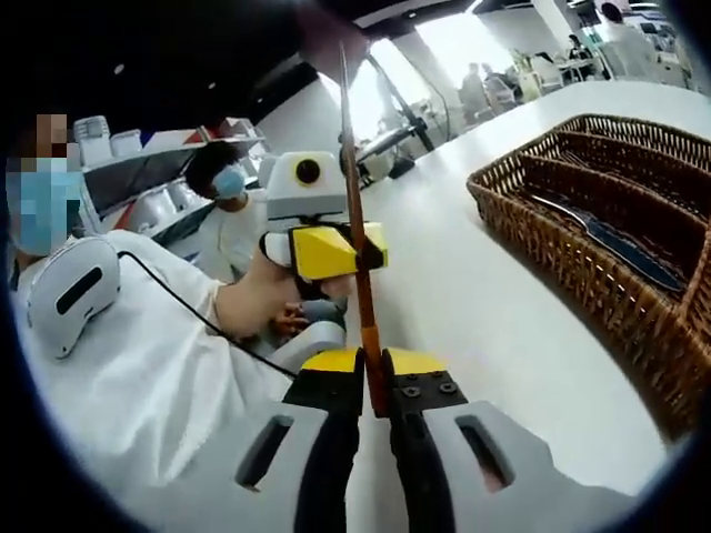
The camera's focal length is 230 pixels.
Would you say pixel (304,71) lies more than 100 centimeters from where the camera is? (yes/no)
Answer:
Yes.
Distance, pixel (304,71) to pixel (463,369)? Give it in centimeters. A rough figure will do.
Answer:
465 centimeters.
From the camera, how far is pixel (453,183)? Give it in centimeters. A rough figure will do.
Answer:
40 centimeters.
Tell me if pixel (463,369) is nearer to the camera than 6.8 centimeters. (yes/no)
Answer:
No.
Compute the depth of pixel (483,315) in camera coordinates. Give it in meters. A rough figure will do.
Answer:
0.16 meters.
